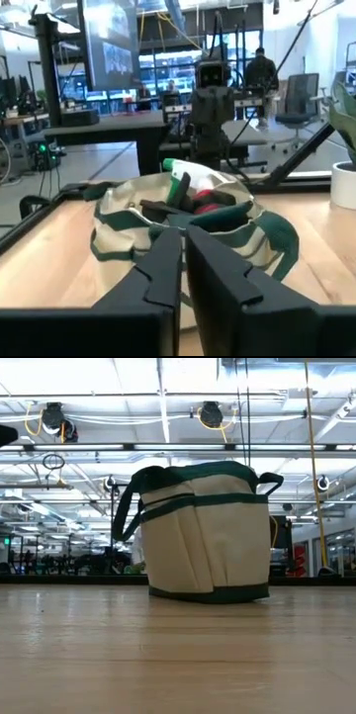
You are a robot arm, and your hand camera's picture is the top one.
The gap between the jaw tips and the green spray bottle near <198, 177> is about 26.1 cm.
